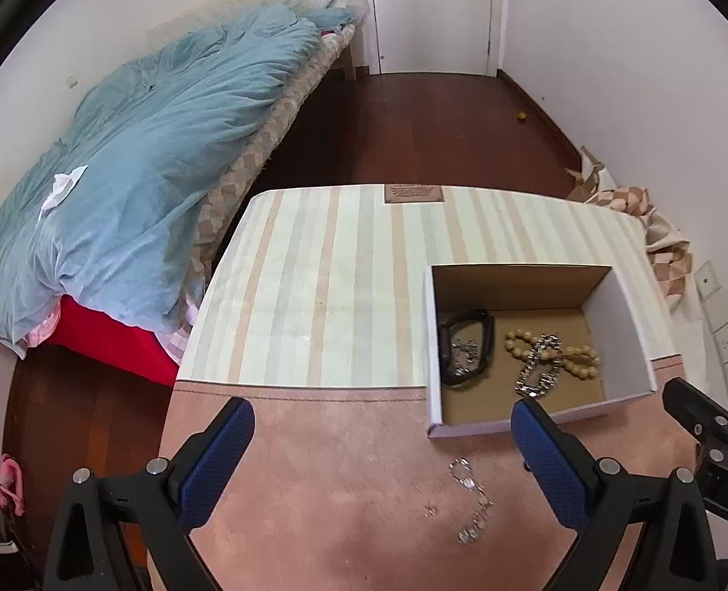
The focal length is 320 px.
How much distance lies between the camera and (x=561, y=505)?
0.058 m

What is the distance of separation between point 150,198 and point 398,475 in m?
0.390

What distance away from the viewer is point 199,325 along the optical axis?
0.312 metres

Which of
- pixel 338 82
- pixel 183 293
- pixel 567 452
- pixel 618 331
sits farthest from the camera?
pixel 338 82

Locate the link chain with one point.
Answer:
[537,370]

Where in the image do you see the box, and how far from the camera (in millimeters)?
(628, 314), 191 millimeters

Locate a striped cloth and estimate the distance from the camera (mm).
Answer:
(327, 278), 325 mm

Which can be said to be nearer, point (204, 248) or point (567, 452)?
point (567, 452)

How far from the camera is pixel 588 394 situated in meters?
0.221

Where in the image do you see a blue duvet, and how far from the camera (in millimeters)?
(138,166), 292 millimeters

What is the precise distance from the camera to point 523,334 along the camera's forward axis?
257 millimetres

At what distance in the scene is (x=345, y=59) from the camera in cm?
168.1

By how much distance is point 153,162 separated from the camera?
30.2 centimetres

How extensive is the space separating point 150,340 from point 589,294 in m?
0.569

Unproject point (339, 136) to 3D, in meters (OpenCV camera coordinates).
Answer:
(-0.120, -0.748, 1.338)

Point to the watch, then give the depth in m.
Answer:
(467, 349), 0.263 m

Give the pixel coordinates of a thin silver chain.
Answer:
(468, 483)

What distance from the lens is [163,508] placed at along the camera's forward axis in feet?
0.156

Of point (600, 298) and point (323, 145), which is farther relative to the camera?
point (323, 145)

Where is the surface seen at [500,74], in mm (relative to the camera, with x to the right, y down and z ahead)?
(960, -1630, 1698)

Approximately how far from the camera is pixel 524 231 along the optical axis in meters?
0.334

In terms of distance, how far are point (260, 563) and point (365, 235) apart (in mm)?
350

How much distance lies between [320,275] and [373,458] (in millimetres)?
191
